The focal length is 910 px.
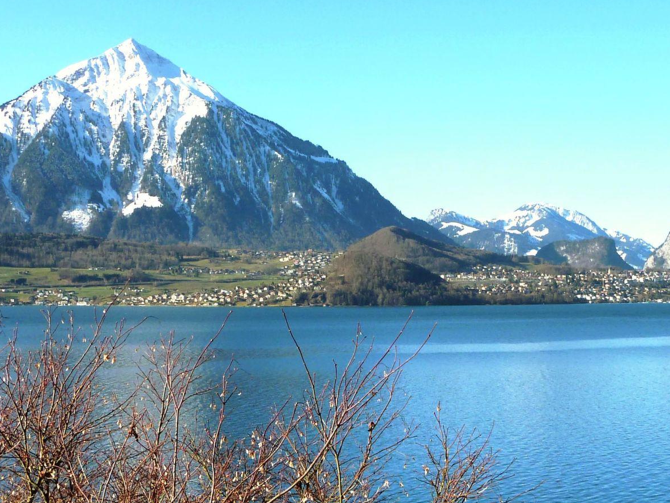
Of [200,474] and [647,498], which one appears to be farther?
[647,498]

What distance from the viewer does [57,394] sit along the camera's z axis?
10468 mm

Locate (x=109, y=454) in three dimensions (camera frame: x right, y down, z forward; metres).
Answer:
(-3.11, 2.82, 12.62)

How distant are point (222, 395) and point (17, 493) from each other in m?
2.73

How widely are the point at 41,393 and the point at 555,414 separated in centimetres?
5043

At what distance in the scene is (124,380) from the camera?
61.4 meters

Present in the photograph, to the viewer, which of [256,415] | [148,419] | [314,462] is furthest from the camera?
[256,415]

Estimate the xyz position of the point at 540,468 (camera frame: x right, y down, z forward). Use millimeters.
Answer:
(9404, 9942, 40453)

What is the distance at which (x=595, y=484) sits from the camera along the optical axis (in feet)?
121

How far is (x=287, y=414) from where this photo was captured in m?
51.4

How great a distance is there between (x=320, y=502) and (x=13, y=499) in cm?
365

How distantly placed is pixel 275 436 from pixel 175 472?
15.9 ft

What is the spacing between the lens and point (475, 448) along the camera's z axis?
41.4 metres

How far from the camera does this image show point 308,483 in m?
10.7

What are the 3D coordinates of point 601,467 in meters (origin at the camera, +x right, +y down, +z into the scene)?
(12.23, 9.92, 40.30)

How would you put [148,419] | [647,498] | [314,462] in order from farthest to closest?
[647,498] → [148,419] → [314,462]

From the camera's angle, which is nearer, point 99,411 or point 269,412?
point 99,411

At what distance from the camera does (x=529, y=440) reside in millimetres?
47826

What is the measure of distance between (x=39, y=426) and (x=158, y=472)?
1.43m

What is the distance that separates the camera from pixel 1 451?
10484 millimetres

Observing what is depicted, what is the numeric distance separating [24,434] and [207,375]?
30777mm

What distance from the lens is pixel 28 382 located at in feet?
34.8

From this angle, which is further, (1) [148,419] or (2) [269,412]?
(2) [269,412]
